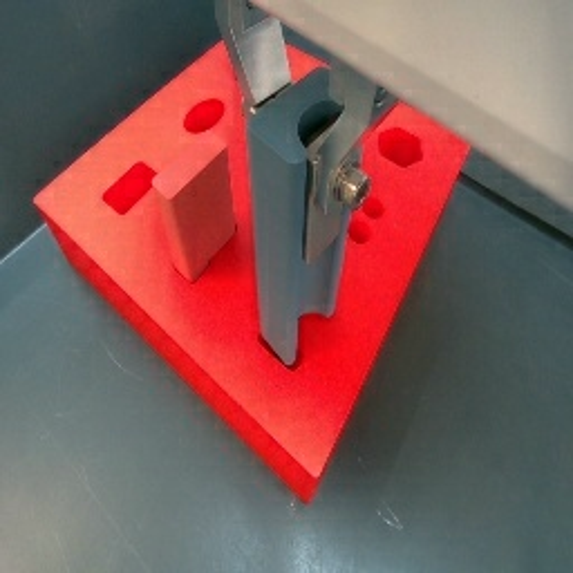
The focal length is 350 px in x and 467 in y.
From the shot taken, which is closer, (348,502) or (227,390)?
(227,390)

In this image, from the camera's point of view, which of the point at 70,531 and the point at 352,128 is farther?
the point at 70,531

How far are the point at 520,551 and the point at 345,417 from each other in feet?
0.392

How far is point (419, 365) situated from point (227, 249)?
0.469 feet

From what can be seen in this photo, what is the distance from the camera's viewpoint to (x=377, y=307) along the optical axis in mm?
200

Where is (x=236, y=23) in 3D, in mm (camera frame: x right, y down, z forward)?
(-15, -66, 116)

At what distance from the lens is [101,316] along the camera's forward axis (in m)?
0.252

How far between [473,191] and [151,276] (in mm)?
281

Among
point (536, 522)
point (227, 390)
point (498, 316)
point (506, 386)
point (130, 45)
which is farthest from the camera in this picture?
point (130, 45)

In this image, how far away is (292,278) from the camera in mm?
152

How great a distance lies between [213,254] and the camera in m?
0.212

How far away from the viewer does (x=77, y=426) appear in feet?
0.713

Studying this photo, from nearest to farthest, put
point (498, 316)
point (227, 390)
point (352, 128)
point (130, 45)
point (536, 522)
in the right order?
point (352, 128) → point (227, 390) → point (536, 522) → point (498, 316) → point (130, 45)

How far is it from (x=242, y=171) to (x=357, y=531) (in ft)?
0.611

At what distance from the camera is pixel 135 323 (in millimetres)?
231

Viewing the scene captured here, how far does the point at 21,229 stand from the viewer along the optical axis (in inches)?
11.01

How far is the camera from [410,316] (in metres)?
0.256

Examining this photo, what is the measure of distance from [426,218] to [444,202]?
0.063ft

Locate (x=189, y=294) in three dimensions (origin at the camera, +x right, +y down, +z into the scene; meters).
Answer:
(-0.052, 0.003, 0.201)

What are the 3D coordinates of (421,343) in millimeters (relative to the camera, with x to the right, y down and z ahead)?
(100, 30, 246)

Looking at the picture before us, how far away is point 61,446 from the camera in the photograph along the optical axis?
0.212m

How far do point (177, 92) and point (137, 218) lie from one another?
0.106 metres

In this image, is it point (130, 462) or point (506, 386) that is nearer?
point (130, 462)
